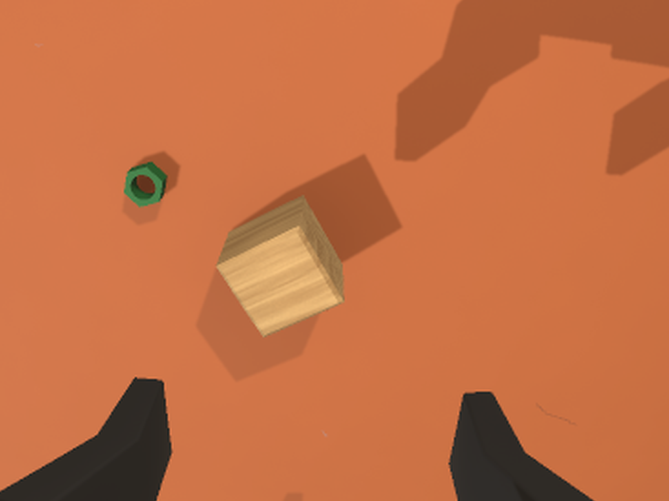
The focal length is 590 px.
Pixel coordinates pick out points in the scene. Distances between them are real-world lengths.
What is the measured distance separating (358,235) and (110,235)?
0.294ft

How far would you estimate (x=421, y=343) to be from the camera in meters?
0.23

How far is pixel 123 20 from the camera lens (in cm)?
17.3

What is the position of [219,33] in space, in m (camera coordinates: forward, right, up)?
(0.176, -0.036, 0.068)

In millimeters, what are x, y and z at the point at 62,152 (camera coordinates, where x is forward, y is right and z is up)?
(192, -95, 34)

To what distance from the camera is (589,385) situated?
237mm

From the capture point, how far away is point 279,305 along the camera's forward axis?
0.18 meters

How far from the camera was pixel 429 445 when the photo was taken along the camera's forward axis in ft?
0.82

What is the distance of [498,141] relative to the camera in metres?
0.19

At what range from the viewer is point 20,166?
0.19 meters

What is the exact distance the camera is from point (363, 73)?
182 mm

